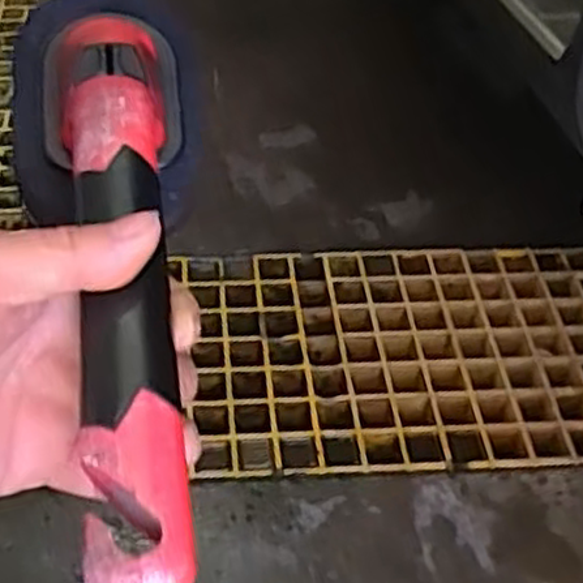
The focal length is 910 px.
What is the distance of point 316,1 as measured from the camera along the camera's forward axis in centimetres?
149.8

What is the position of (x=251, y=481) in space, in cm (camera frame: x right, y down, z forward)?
(-3.6, 16.6, 80.3)

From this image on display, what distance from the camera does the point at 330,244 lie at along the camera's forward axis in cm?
101.9

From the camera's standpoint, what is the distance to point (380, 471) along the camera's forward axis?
0.823 meters

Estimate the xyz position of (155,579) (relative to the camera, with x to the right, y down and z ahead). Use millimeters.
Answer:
(-35, 73, 235)

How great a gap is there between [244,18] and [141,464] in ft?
4.471

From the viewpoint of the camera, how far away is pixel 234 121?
1183 millimetres

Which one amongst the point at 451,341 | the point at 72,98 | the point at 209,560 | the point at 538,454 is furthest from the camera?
the point at 451,341

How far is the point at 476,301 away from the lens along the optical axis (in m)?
0.979

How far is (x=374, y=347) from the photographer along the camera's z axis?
930 millimetres

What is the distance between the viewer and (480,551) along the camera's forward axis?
0.769 metres

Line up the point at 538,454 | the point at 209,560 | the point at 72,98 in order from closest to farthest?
the point at 72,98 < the point at 209,560 < the point at 538,454

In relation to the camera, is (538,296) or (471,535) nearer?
(471,535)

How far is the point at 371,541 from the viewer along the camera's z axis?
765 mm

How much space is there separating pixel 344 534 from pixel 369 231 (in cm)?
38.7

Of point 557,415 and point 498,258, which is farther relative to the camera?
point 498,258

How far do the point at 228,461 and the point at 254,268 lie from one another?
242 mm

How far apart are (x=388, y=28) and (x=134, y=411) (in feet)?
4.225

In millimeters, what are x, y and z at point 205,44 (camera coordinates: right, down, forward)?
(-145, -417, 1516)

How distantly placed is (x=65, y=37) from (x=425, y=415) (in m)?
0.586

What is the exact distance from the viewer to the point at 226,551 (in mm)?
750

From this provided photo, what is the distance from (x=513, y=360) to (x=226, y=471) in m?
0.314

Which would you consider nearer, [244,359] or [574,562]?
[574,562]
